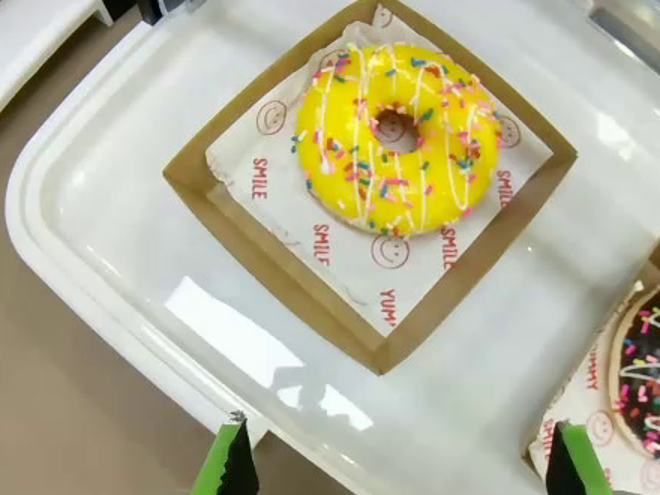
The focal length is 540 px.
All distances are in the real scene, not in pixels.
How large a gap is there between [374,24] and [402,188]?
0.310 feet

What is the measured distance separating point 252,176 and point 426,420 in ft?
0.462

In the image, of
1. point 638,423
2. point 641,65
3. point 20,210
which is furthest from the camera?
point 641,65

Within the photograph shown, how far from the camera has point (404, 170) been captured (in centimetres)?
22.8

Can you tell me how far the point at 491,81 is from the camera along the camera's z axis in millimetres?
246

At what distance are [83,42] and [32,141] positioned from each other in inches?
3.11

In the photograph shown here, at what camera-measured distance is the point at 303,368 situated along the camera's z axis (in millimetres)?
241

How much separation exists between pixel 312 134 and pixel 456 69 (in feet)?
0.246

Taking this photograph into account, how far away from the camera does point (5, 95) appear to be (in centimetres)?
25.0

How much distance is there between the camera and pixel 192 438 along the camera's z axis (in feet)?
0.780

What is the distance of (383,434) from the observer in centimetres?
23.5

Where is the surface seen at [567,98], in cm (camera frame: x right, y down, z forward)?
(13.1, -8.6, 27.7)

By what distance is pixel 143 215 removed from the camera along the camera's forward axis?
0.253 metres

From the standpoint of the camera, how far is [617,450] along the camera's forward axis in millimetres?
224

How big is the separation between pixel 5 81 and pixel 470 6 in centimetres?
26.3

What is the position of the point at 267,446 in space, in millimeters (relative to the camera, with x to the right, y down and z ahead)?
(-30, 91, 238)

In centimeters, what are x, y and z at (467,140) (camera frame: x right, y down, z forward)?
(5.9, -4.7, 23.0)

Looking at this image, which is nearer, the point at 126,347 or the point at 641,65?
the point at 126,347

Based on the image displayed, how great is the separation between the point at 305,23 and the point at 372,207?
122mm

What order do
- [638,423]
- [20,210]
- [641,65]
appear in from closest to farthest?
[638,423] < [20,210] < [641,65]

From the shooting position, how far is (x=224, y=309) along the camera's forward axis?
245 millimetres

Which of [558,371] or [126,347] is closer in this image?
[126,347]
